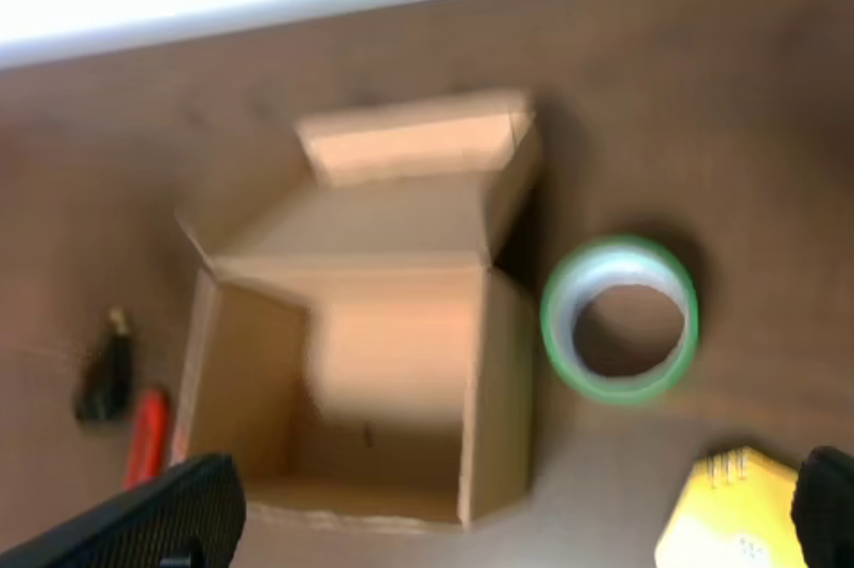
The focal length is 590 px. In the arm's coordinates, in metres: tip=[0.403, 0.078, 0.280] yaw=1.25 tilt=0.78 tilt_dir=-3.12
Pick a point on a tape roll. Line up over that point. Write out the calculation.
Tape roll: at (617, 261)
Spot straight below the gripper: (665, 467)
Gap right in the image ≈ -0.018 m
Gap up in the image ≈ 0.120 m
Image right, in the arm's axes = (cos(yaw), sin(yaw)) = (cos(1.25), sin(1.25)) = (0.315, 0.949)
Image up, in the arm's axes = (-sin(yaw), cos(yaw)) = (-0.949, 0.315)
Move = gap right · image right + gap up · image up = -0.018 · (0.315, 0.949) + 0.120 · (-0.949, 0.315) = (-0.120, 0.021) m
Target = tip + move = (0.403, 0.078) + (-0.120, 0.021) = (0.283, 0.099) m
Length of the move = √((-0.120)² + 0.021²) = 0.122 m
Lined up to begin with (within 0.02 m)? 0.122 ≥ 0.02, so no
